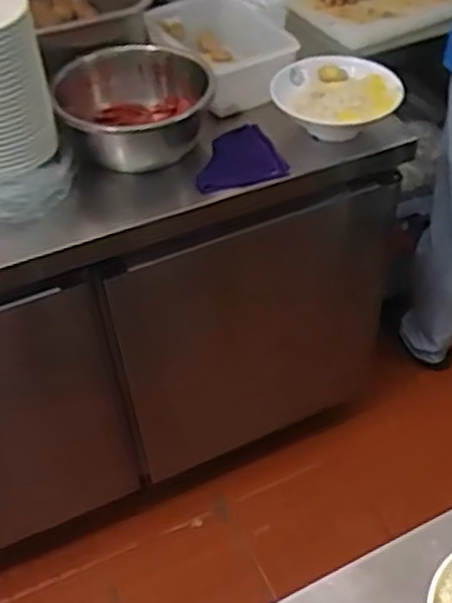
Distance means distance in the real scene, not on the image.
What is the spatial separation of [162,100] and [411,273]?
2.662ft

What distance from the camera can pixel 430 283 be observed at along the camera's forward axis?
174.2 cm

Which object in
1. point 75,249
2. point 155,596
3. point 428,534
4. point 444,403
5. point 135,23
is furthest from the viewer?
point 444,403

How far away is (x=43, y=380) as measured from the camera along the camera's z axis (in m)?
1.158

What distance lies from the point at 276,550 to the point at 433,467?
15.99 inches

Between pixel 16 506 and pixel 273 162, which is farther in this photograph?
pixel 16 506

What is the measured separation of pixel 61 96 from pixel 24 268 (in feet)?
1.042

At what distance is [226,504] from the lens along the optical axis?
5.286ft

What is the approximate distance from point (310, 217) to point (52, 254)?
41.5 cm

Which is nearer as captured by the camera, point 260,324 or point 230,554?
point 260,324

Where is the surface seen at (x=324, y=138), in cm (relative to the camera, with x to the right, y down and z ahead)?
(16.0, -25.7, 120.1)

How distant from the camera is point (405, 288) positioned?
1.805 m

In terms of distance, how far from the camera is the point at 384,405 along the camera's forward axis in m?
1.800

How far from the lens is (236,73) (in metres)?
1.200

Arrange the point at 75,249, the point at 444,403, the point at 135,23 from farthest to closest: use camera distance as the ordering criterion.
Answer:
the point at 444,403, the point at 135,23, the point at 75,249

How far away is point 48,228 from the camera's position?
1086 millimetres

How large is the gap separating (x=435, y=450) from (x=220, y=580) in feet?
1.896

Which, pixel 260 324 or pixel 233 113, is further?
pixel 233 113

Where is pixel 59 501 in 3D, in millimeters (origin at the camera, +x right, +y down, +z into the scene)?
(-296, 357, 1285)

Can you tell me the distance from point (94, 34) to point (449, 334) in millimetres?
1083

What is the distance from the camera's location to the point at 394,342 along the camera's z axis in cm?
189.3

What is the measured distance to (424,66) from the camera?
5.389 feet

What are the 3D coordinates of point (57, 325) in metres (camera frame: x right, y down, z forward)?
(-0.250, 0.039, 1.114)
